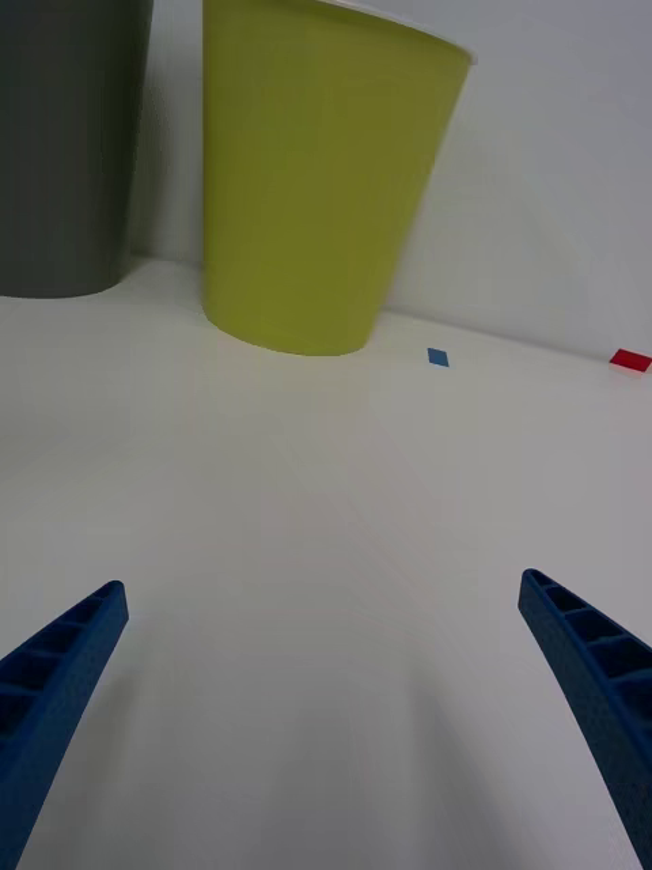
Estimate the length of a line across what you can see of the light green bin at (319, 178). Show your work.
Actual size ≈ 23.6 cm
Edge pixels: (336, 7), (336, 355)
Apparent size = 355 - 7 = 348 px
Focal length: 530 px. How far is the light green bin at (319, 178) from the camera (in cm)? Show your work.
Depth = focal length × actual size / apparent size = 530 × 23.6 / 348 = 35.9 cm
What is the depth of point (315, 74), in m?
0.324
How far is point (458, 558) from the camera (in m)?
0.275
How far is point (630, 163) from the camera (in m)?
0.509
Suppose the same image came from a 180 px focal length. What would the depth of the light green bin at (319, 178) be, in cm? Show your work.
Depth = focal length × actual size / apparent size = 180 × 23.6 / 348 = 12.2 cm
